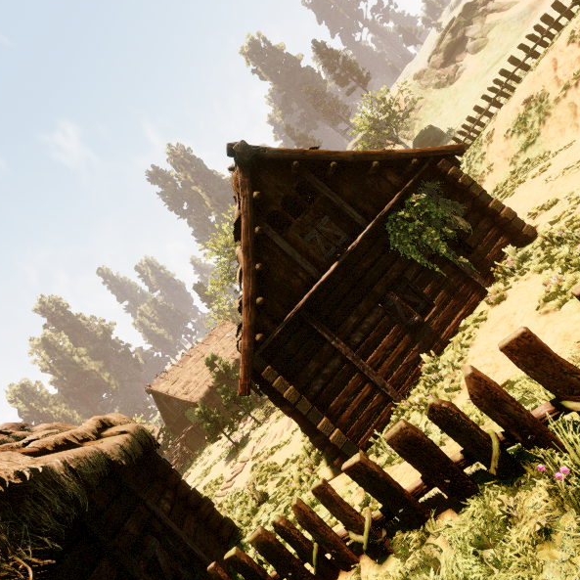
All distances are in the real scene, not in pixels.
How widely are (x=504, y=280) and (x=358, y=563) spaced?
782 cm

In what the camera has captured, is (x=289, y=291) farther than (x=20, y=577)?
Yes

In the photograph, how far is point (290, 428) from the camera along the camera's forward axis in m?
14.5

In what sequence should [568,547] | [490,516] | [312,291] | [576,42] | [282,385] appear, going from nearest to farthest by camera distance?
[568,547] → [490,516] → [282,385] → [312,291] → [576,42]

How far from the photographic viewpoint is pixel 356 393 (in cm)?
806

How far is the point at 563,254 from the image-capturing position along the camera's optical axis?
7.04 m

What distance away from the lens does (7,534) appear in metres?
2.84

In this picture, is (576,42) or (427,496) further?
(576,42)

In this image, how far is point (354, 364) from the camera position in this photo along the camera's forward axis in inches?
318

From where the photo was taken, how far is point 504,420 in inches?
101

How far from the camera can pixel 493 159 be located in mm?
16832

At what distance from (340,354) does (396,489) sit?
512 cm

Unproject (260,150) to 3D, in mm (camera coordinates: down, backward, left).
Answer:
(-3863, -8562, 813)

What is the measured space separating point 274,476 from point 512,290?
920 cm

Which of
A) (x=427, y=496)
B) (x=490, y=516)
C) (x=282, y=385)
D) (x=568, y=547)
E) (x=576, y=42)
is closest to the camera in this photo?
(x=568, y=547)

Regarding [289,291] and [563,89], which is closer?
[289,291]

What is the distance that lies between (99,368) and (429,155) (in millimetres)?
89950

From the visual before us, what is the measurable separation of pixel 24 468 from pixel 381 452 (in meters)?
6.16

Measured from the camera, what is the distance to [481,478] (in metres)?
2.92

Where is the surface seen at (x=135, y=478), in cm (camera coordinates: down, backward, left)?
(419, -695, 344)

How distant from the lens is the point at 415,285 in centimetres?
867

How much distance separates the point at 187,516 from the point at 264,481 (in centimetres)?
359

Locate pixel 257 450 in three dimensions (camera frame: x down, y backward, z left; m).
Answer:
(7.87, -15.47, 1.60)
